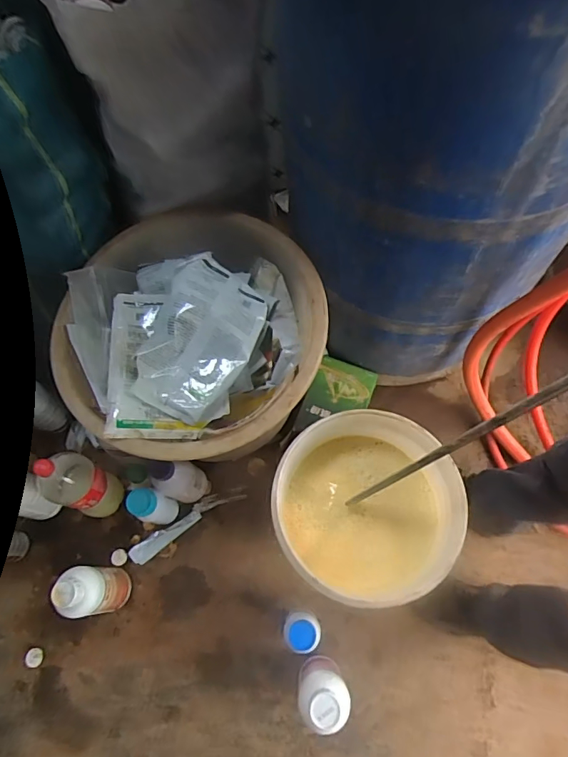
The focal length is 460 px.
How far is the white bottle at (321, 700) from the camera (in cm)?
84.8
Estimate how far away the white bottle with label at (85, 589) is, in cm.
92.7
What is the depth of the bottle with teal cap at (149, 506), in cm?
100.5
